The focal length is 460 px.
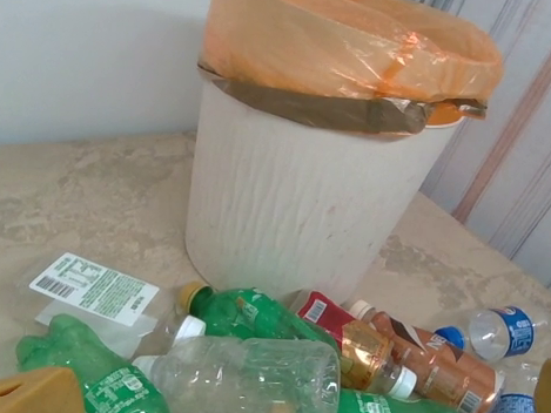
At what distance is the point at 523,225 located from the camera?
2.477 feet

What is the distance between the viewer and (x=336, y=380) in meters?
0.332

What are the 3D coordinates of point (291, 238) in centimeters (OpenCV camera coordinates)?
(1.5, 2.9, 41.6)

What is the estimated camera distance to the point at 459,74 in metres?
0.332

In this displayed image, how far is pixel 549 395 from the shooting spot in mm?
84

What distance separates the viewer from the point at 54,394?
3.50 inches

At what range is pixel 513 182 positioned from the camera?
0.758m

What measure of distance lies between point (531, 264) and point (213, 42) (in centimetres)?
65.4

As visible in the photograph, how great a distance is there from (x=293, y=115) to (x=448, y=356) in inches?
10.53

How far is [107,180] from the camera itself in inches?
23.59

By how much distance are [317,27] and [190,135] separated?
476 millimetres

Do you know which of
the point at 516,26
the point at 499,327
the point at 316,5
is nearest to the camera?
the point at 316,5

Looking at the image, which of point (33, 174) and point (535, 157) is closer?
point (33, 174)

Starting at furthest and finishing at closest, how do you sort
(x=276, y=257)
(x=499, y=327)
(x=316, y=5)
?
(x=499, y=327)
(x=276, y=257)
(x=316, y=5)

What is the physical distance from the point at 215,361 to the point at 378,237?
0.674ft

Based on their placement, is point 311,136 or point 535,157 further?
point 535,157

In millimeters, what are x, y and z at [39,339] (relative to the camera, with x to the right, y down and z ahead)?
(-171, 97, 336)

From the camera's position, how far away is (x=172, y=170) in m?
0.659

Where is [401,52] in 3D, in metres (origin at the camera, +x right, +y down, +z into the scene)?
(0.085, -0.104, 0.307)

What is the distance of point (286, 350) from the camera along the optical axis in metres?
0.321

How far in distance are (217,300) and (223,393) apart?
0.110 metres

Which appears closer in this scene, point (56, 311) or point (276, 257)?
point (56, 311)

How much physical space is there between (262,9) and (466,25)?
263mm
